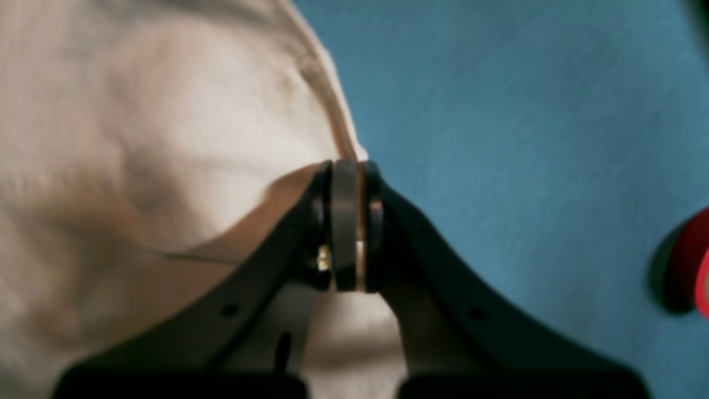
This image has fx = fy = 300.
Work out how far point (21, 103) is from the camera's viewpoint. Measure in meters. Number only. 0.096
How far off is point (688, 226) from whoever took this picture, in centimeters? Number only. 10.5
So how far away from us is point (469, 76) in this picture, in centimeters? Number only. 9.1
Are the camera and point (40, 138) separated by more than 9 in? no
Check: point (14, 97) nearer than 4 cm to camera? no
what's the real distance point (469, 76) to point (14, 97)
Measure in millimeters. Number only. 144
